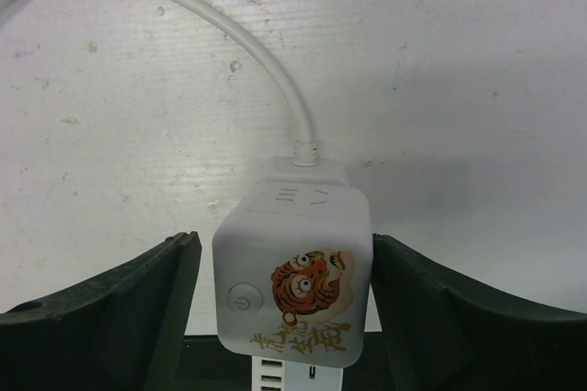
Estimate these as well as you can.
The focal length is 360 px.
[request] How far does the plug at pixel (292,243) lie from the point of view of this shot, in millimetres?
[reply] Around 111 millimetres.
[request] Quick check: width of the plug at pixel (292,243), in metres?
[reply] I'd say 0.051 metres.
